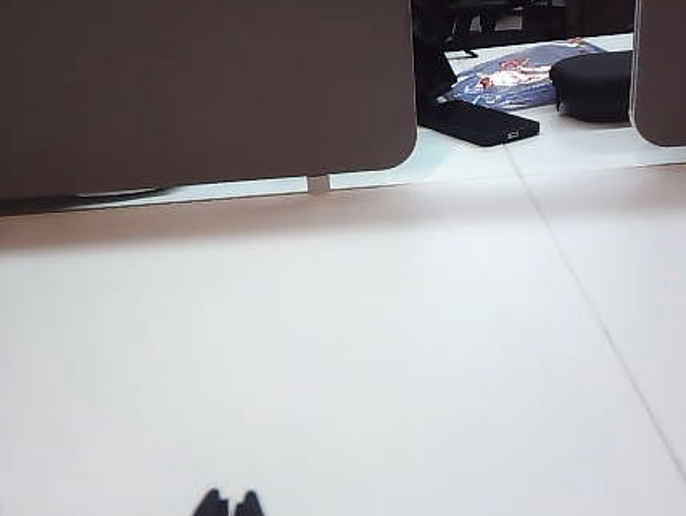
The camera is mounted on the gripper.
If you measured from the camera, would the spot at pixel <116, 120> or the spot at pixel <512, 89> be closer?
the spot at pixel <116, 120>
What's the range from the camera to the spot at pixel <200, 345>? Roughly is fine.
about 0.49m
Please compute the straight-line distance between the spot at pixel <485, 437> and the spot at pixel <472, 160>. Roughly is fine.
about 0.45m
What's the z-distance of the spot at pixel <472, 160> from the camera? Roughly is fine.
about 0.78m
